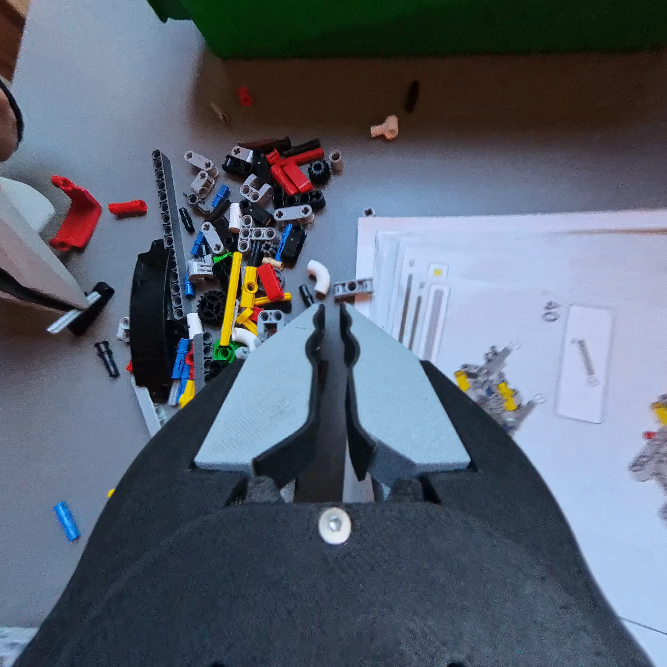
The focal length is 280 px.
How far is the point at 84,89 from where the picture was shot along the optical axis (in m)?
0.22

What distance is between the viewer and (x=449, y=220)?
0.16 metres

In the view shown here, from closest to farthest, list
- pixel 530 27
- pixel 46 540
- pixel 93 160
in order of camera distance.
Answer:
pixel 530 27
pixel 46 540
pixel 93 160

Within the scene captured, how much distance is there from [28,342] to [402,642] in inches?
10.93

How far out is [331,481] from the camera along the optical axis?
0.15m

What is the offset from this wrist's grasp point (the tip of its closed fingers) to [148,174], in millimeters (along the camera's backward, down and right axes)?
(-44, -98, -130)

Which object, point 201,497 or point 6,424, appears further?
point 6,424

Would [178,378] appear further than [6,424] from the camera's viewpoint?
No

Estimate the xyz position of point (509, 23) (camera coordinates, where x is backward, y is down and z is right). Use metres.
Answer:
(-0.146, -0.161, 0.091)

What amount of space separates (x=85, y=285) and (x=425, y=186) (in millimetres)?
234

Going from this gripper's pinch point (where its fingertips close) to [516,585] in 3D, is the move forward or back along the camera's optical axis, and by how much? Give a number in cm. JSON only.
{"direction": "back", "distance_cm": 11.0}

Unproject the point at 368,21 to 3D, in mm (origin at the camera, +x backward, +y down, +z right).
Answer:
(-156, -174, 20)

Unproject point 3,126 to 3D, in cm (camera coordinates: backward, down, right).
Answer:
(-15.7, -11.6, -18.5)

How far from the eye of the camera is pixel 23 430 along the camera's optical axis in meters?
0.19

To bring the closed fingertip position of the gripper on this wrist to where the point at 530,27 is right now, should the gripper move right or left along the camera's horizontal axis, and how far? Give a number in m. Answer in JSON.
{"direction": "right", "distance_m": 0.103}

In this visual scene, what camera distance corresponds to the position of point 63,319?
0.517 ft

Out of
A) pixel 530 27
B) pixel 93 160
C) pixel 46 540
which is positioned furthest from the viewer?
pixel 93 160

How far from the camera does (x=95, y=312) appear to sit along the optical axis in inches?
7.33

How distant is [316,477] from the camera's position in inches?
6.02

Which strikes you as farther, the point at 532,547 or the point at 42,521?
the point at 42,521

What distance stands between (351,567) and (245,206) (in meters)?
0.18

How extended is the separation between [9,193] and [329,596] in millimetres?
236

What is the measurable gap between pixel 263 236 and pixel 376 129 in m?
0.09

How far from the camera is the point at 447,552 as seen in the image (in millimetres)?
47

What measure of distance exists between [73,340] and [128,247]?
0.07 metres

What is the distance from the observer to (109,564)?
0.158 ft

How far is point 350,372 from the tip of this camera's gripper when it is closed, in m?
0.07
